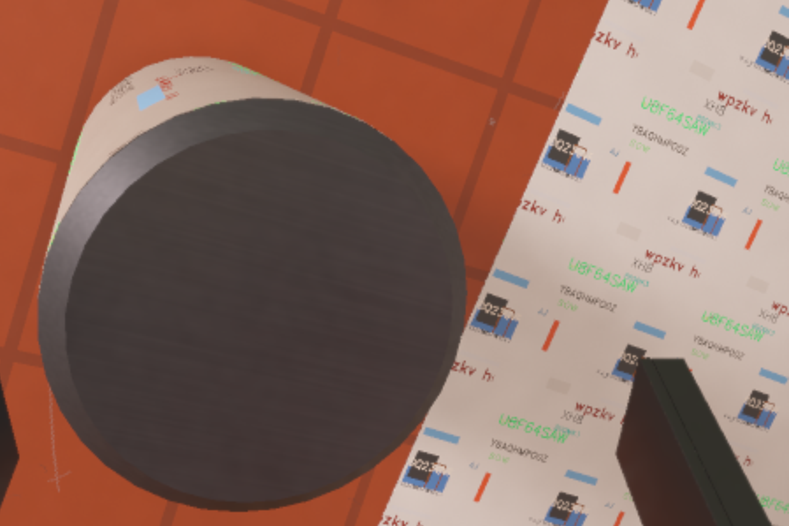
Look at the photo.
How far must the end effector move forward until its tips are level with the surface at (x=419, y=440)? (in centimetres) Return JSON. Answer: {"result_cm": 12.2}
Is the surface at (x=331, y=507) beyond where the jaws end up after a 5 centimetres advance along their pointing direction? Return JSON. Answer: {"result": true}
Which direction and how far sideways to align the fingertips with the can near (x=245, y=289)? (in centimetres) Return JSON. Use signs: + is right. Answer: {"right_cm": -1.1}
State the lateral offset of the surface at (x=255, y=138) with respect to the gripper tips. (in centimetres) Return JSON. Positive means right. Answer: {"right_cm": -0.9}
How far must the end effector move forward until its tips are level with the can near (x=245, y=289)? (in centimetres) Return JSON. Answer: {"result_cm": 2.5}
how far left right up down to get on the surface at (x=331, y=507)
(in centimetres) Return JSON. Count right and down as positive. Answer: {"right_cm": 0.2, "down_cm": 15.0}
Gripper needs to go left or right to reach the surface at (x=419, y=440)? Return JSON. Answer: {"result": "right"}
